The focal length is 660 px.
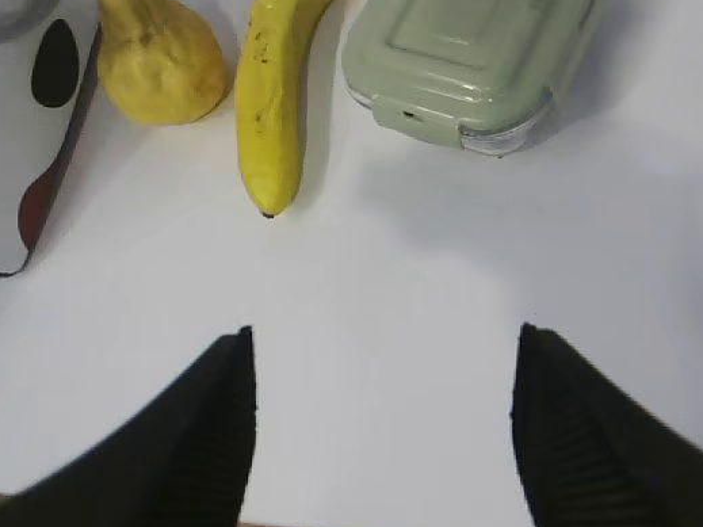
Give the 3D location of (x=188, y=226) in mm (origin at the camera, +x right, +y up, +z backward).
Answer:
(-91, 21, -379)

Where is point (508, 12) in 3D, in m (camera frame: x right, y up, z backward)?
(0.070, 0.112, -0.289)

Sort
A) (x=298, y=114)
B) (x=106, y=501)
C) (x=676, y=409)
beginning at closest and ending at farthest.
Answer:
(x=106, y=501) → (x=676, y=409) → (x=298, y=114)

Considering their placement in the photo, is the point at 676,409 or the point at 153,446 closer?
the point at 153,446

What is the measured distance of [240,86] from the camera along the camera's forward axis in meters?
0.355

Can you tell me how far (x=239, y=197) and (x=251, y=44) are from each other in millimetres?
84

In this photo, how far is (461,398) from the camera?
299mm

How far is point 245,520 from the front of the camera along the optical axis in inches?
12.35

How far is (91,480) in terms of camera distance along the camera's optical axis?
7.6 centimetres

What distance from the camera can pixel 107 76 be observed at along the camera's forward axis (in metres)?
0.367

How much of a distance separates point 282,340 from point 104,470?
25.9 centimetres

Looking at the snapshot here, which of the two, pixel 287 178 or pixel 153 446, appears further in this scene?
pixel 287 178

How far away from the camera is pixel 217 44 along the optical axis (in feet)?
1.271

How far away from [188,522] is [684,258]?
0.263 metres

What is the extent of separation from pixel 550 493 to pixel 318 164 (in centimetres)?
28.4

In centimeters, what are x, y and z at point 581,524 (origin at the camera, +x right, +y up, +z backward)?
(3.0, -3.4, -8.8)

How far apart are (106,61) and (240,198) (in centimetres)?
10.1

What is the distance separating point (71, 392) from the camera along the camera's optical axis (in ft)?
1.205

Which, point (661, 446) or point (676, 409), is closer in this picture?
point (661, 446)

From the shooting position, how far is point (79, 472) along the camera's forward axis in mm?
78

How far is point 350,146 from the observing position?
1.192 feet

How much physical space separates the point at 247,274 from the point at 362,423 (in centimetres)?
10.2

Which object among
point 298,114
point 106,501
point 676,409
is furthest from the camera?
point 298,114
